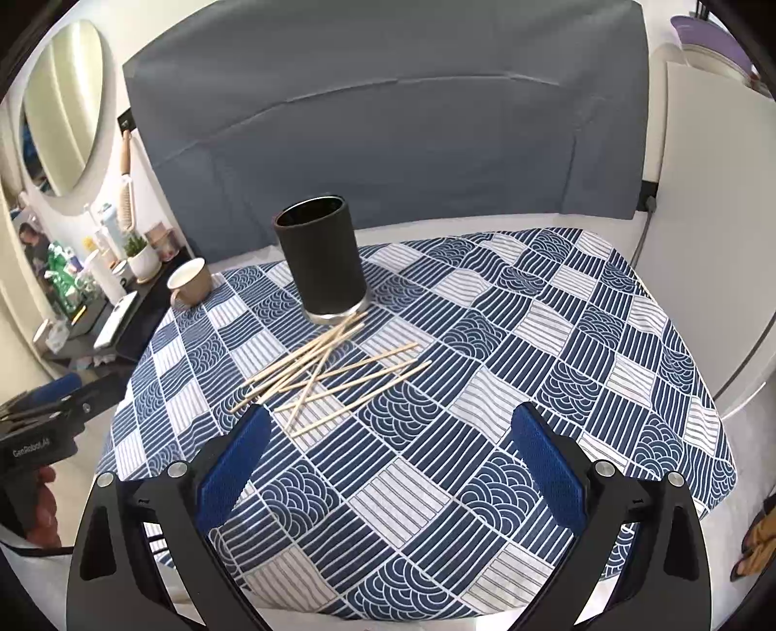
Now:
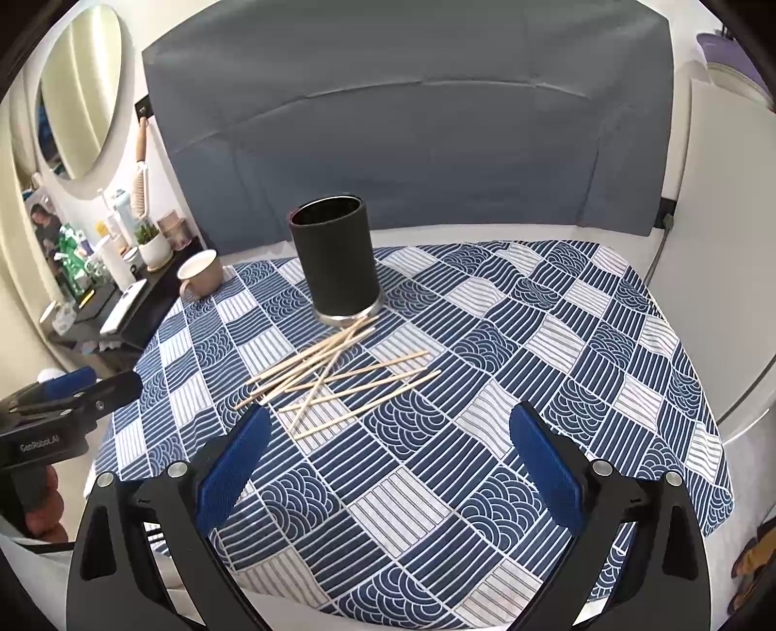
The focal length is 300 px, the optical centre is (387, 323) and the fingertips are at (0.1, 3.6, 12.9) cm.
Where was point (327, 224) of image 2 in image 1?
[311, 224]
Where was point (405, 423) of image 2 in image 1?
[399, 415]
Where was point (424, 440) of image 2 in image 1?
[419, 429]
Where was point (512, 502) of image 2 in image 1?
[511, 485]
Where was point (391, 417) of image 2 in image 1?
[385, 409]
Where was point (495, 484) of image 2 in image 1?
[493, 469]
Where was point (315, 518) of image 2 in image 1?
[316, 514]
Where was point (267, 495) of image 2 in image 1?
[268, 495]
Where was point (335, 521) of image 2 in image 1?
[336, 515]
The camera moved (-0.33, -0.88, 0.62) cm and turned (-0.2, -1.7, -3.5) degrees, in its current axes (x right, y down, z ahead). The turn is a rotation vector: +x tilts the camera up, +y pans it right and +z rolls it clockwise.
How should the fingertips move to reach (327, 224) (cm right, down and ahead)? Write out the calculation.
In image 1: (311, 224)
Lens distortion: small
With the camera's turn undone = (311, 224) rotated by (0.2, 1.7, 3.5) degrees = (326, 219)
Parallax in y = 219 - 224 = -5 px, too small to triangulate
Depth ≈ 33.6 cm
Right of the camera ≈ -7.1 cm
Down from the camera ≈ -11.6 cm
Offset = (right, down, depth) - fingertips = (-7.1, -11.6, 33.6) - (0.1, 3.6, 12.9) = (-7.2, -15.2, 20.7) cm
Between the fingers? no
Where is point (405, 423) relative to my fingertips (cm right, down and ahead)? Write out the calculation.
In image 1: (399, 415)
Lens distortion: small
With the camera's turn undone = (399, 415) rotated by (0.2, 1.7, 3.5) degrees = (402, 415)
Parallax in y = 415 - 423 = -8 px, too small to triangulate
Depth ≈ 32.0 cm
Right of the camera ≈ 2.0 cm
Down from the camera ≈ 11.2 cm
Offset = (right, down, depth) - fingertips = (2.0, 11.2, 32.0) - (0.1, 3.6, 12.9) = (1.9, 7.6, 19.1) cm
Between the fingers? no
